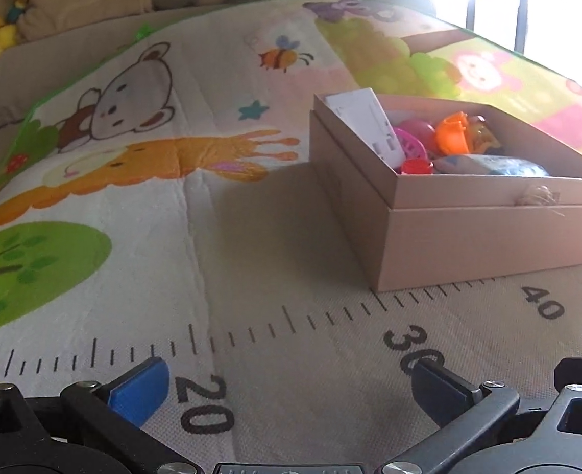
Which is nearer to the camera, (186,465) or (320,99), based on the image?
(186,465)

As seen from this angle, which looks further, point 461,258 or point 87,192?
point 87,192

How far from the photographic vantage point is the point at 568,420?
0.071m

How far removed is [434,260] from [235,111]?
42.5 centimetres

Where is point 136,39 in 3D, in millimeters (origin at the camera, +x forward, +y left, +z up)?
(664, 315, 412)

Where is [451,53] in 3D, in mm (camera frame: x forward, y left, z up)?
(504, -245, 287)

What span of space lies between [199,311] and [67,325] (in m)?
0.076

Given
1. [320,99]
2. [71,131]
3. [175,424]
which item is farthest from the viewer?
[71,131]

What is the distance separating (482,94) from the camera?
47.0 cm

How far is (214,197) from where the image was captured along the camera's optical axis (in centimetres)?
30.3

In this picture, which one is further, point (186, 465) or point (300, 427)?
point (300, 427)

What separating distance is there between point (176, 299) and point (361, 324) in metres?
0.100

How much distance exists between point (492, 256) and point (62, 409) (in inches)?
8.74

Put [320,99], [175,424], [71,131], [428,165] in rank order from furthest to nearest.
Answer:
[71,131], [320,99], [428,165], [175,424]

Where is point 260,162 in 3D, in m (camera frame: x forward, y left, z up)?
(0.364, 0.030, 0.072)

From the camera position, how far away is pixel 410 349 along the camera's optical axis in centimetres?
17.1

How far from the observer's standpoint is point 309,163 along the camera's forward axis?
1.181ft

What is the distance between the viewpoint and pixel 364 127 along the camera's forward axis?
0.306 meters

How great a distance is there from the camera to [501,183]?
0.590ft

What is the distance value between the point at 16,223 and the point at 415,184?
1.047ft

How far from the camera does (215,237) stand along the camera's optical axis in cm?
25.6

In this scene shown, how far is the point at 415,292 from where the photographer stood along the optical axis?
206 millimetres

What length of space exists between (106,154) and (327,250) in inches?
13.25
